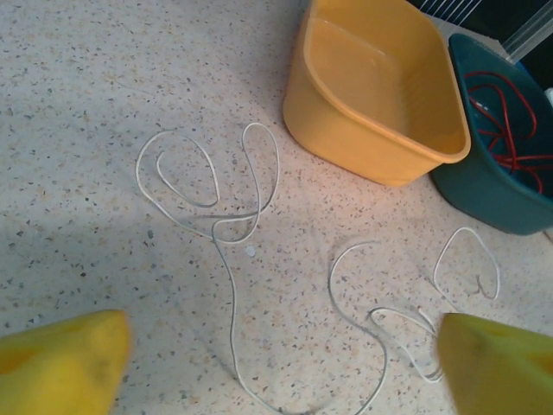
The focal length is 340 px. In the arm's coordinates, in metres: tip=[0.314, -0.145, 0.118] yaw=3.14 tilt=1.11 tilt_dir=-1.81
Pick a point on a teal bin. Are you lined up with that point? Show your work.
Teal bin: at (483, 194)
Where the gripper would land if lowered straight down: (194, 374)
Error right in the picture ≈ 0.234 m
Error up in the picture ≈ 0.157 m
Picture right, in the arm's axes = (cos(yaw), sin(yaw)) = (cos(3.14), sin(3.14)) = (-1.000, 0.002)
Picture up, in the arm's axes = (-sin(yaw), cos(yaw)) = (-0.002, -1.000)
Move = error right · picture right + error up · picture up = 0.234 · (-1.000, 0.002) + 0.157 · (-0.002, -1.000) = (-0.234, -0.157) m
Target = tip + move = (0.314, -0.145) + (-0.234, -0.157) = (0.080, -0.302) m
Length of the move = √((-0.234)² + (-0.157)²) = 0.282 m
Lined up (within 0.02 m)? 0.282 ≥ 0.02, so no
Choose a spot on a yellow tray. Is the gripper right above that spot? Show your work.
Yellow tray: at (371, 151)
Where the gripper would land if lowered straight down: (194, 374)
Error right in the picture ≈ 0.106 m
Error up in the picture ≈ 0.158 m
Picture right, in the arm's axes = (cos(yaw), sin(yaw)) = (cos(3.14), sin(3.14)) = (-1.000, 0.002)
Picture up, in the arm's axes = (-sin(yaw), cos(yaw)) = (-0.002, -1.000)
Move = error right · picture right + error up · picture up = 0.106 · (-1.000, 0.002) + 0.158 · (-0.002, -1.000) = (-0.106, -0.158) m
Target = tip + move = (0.314, -0.145) + (-0.106, -0.158) = (0.208, -0.303) m
Length of the move = √((-0.106)² + (-0.158)²) = 0.190 m
Lined up (within 0.02 m)? 0.190 ≥ 0.02, so no
